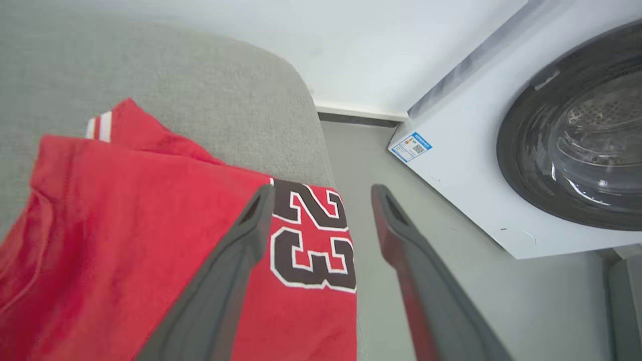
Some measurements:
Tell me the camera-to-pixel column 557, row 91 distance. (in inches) 18
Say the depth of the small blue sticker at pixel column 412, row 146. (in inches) 28
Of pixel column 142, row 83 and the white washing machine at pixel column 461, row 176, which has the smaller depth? pixel column 142, row 83
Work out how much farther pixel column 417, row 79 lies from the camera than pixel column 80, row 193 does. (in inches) 20
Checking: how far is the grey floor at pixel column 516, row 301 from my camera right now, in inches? 30
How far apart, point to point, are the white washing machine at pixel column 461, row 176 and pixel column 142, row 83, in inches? 30
